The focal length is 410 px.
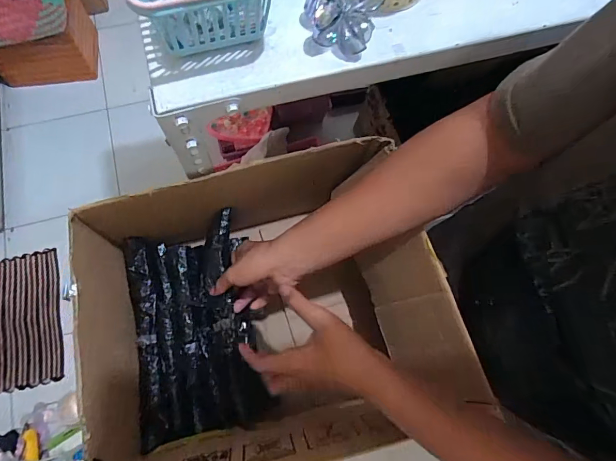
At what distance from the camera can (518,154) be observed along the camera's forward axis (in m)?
0.359

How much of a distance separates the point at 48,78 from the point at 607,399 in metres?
1.763

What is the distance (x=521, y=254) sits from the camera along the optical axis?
1.468 ft

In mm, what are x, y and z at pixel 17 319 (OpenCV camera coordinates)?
(-926, 277, 1261)

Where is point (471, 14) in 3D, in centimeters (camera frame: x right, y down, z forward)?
(16.7, -22.4, 40.9)

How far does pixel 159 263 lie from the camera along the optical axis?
0.612 meters

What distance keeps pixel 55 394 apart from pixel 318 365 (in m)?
1.170

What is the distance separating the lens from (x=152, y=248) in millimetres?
614

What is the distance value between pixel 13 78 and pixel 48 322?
89.5 centimetres

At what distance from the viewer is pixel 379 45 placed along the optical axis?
38.8 cm

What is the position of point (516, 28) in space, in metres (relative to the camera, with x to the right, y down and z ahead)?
(0.212, -0.210, 0.413)

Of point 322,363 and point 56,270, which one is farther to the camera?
point 56,270

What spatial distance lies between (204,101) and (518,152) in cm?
27.7

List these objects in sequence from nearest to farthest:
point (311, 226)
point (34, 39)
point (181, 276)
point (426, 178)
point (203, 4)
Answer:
point (203, 4)
point (426, 178)
point (311, 226)
point (181, 276)
point (34, 39)

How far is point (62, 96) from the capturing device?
142.9 centimetres

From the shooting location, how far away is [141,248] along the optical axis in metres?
0.604

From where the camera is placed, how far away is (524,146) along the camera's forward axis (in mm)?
351

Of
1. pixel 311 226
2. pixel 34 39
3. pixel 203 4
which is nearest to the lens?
pixel 203 4

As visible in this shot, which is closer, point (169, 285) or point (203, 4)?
point (203, 4)

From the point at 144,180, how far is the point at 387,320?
1.031 meters

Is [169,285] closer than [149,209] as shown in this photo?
No

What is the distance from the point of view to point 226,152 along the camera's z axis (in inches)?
29.98

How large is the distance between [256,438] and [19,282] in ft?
3.877
